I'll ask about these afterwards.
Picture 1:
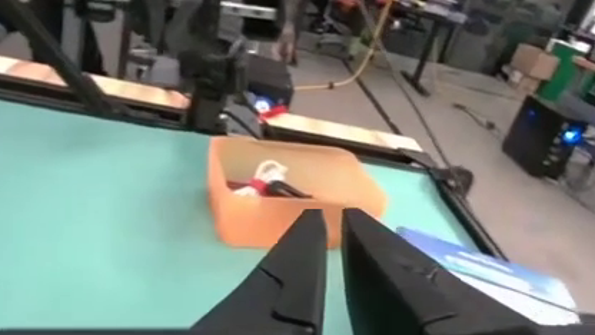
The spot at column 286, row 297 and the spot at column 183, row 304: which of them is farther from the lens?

The spot at column 183, row 304

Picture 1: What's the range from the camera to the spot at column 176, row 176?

54.9 centimeters

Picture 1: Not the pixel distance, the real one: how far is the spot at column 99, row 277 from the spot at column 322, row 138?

43.1 centimeters

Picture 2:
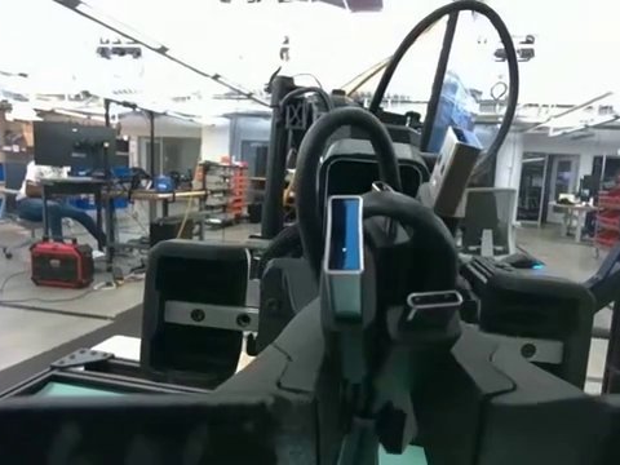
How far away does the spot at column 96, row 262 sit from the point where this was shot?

444.4 centimeters

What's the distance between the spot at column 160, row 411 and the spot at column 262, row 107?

580.2 centimeters

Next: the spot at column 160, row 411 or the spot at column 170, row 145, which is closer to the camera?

The spot at column 160, row 411

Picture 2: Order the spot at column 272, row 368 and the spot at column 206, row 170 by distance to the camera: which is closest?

The spot at column 272, row 368

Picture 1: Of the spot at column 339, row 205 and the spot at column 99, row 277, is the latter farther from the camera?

No

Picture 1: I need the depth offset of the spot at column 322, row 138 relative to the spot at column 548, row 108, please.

-243.1 centimeters

